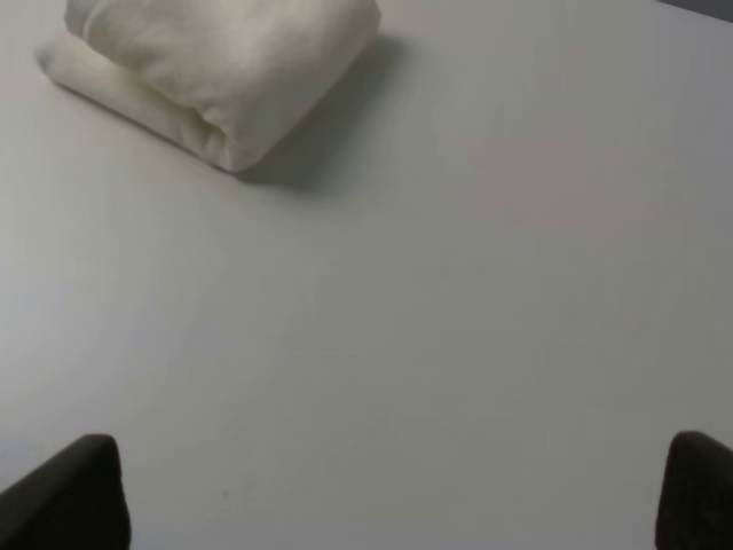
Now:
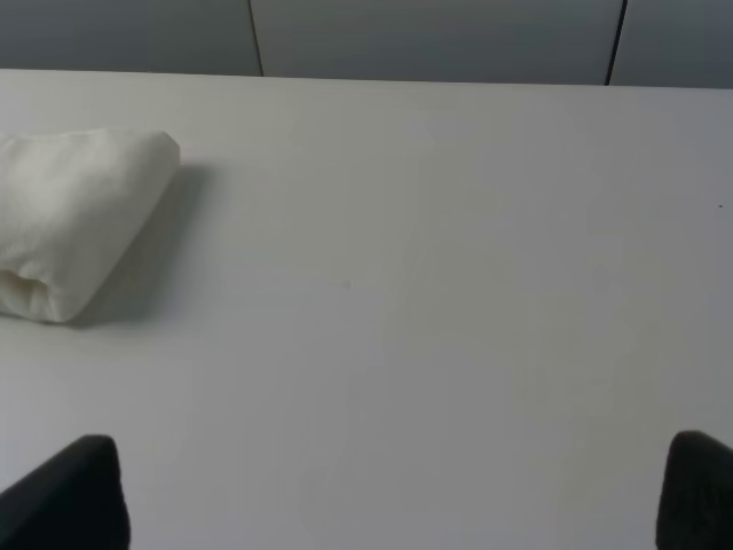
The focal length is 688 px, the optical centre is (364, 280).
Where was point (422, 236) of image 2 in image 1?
[610, 180]
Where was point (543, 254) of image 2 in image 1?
out of view
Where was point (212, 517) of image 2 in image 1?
[328, 405]
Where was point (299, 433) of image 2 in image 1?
[427, 352]
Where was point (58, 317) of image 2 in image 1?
[230, 167]
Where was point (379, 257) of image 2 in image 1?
[557, 191]
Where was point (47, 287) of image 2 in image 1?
[226, 136]
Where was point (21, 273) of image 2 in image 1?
[205, 116]
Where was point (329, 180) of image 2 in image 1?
[526, 89]
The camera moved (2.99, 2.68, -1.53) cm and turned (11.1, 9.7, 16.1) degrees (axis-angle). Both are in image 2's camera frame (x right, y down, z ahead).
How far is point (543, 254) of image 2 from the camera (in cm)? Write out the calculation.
Match in image 1: out of view, so can't triangulate
Depth ≈ 49.9 cm
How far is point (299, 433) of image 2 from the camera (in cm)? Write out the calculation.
Match in image 1: (427, 352)
Lens distortion: small
With the camera's turn undone = (427, 352) rotated by (-11.1, -9.7, -16.1) degrees = (349, 484)
Disparity in y = 484 − 433 = 51 px
Pixels from centre = 484 − 280 = 204 px
Depth = (focal length × move down − pixels from centre × move ahead) / disparity = (688 × 2.68 − 204 × (-1.53)) / 51 = (1843.84 − (-312.12)) / 51 = 2155.96 / 51 = 42.3 cm
